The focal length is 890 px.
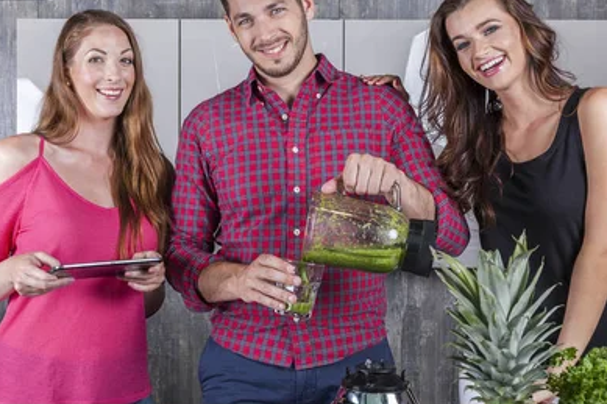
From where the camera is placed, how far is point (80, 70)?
2.18m

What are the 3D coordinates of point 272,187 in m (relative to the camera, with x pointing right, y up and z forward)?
(-0.07, 0.03, 2.07)

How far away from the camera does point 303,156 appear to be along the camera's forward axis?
2.08 m

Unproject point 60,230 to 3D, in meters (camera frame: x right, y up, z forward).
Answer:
(-0.57, -0.07, 2.09)

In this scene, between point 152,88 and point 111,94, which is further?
point 152,88

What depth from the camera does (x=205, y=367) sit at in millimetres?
2068

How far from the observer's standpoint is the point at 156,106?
3.47 m

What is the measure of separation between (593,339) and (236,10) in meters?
1.11

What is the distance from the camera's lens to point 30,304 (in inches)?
82.2

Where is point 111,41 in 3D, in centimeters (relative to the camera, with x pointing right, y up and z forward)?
(-47, 40, 218)

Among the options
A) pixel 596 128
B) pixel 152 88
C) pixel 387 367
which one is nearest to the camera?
pixel 387 367

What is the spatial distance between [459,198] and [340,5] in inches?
69.2

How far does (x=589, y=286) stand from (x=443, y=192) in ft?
1.24

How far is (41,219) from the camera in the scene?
2.10 meters

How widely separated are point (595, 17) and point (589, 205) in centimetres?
196

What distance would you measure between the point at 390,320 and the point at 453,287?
98.4 inches

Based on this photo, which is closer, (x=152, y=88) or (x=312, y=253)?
(x=312, y=253)

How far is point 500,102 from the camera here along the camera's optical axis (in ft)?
7.40

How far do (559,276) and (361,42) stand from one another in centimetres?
168

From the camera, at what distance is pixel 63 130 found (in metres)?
2.20

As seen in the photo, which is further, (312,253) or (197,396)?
(197,396)

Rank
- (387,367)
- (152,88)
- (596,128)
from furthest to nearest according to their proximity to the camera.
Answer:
1. (152,88)
2. (596,128)
3. (387,367)

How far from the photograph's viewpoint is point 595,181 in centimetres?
202
